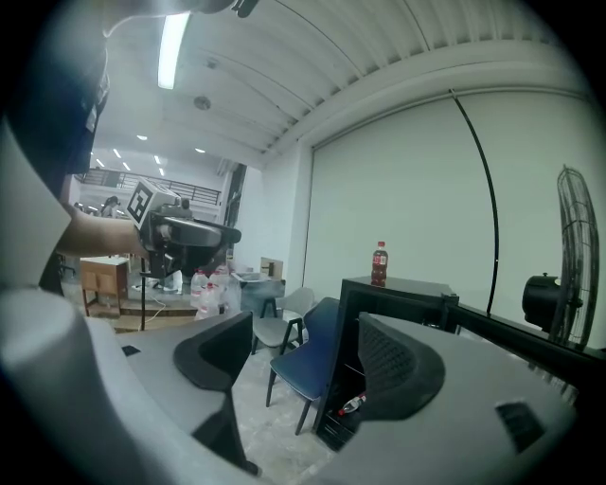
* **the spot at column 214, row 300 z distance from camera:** 1537 mm
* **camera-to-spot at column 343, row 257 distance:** 1312 mm
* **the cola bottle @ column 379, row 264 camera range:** 509 mm
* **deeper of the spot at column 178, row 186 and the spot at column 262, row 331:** The spot at column 178, row 186
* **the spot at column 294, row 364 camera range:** 706 mm
